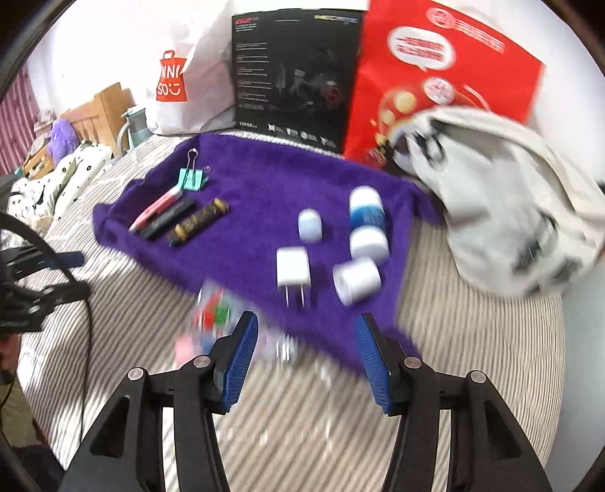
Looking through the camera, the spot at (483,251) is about 18.1 cm away.
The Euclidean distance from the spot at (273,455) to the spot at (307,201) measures 26.2 cm.
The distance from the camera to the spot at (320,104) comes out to 28.9 cm.
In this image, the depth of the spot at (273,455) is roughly 12.8 cm.
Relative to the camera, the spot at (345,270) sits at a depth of 19.0 cm.
